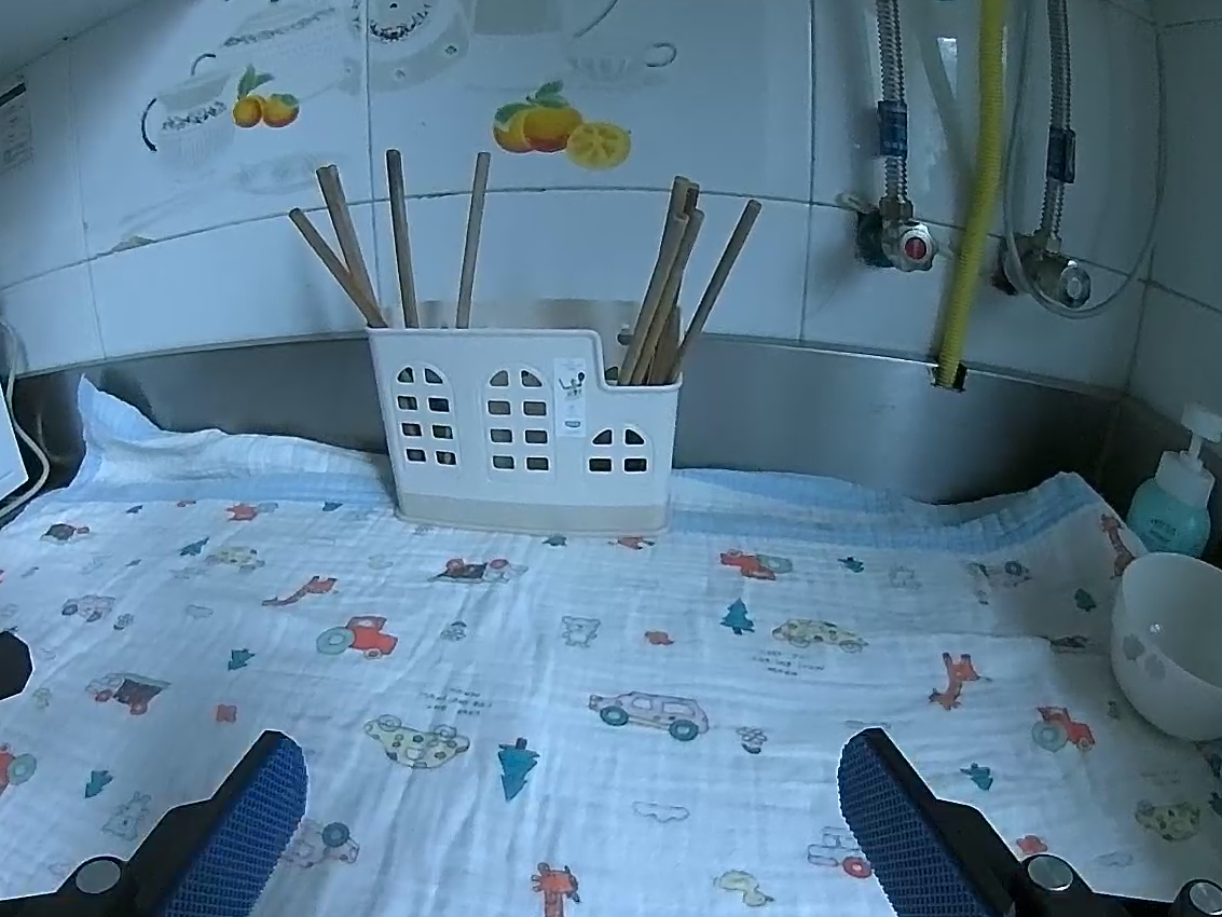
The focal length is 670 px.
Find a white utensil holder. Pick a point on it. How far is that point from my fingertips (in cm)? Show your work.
Where the fingertips would meet: at (573, 733), depth: about 12.9 cm
White utensil holder: at (506, 427), depth: about 40.4 cm
Ahead = object depth - fingertip depth = 40.4 - 12.9 = 27.5 cm
Right of the fingertips: about -3.9 cm
Down from the fingertips: about -11.2 cm
Total distance = sqrt(ahead^2 + right^2 + down^2) = sqrt(27.5^2 + (-3.9)^2 + (-11.2)^2) = 29.9 cm
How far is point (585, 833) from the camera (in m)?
0.246
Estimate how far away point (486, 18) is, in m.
0.364
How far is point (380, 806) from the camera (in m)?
0.255
